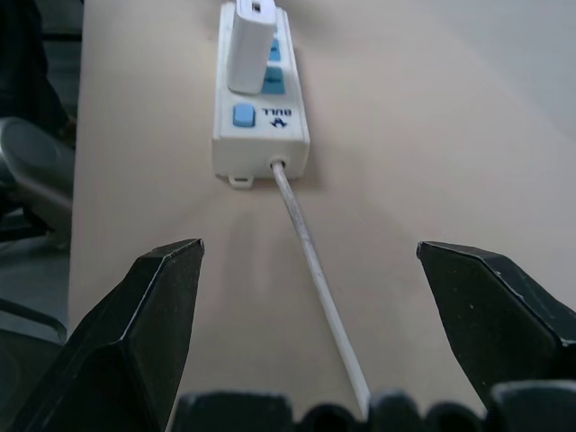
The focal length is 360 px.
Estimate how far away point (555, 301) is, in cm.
6.3
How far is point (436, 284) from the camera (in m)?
0.095
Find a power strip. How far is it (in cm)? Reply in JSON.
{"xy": [261, 130], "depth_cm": 20.3}
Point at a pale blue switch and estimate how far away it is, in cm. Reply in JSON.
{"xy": [245, 112], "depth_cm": 20.6}
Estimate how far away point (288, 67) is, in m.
0.244
